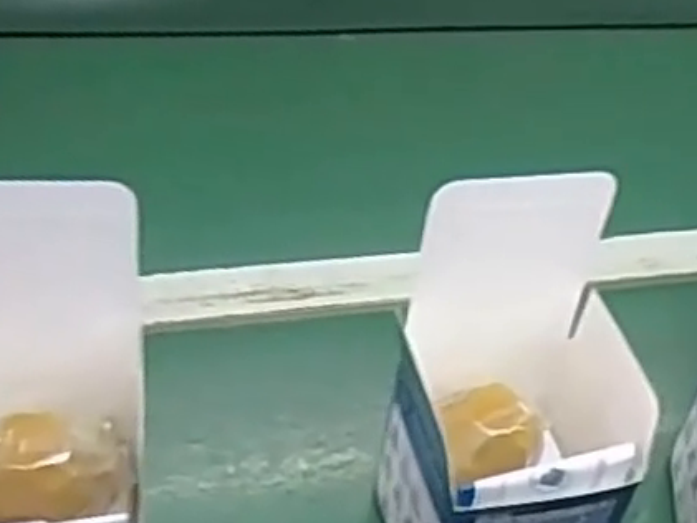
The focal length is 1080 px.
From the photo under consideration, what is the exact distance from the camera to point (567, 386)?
0.487 m

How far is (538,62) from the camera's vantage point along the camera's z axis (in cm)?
95.0

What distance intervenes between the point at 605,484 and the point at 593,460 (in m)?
0.015

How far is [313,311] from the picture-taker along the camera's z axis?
0.611m

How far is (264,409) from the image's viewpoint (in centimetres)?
60.9

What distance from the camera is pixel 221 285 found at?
0.606 m

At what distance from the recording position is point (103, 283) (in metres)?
0.407

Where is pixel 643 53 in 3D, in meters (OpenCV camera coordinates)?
(0.273, -0.192, 0.982)

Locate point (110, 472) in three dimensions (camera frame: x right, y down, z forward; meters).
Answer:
(-0.091, 0.082, 0.428)

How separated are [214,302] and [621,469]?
10.07 inches

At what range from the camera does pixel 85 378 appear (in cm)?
42.6

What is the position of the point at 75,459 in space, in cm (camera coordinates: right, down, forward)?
(-10.2, 7.4, 41.8)

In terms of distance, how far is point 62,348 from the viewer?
16.50 inches

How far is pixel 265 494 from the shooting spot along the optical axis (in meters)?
0.521
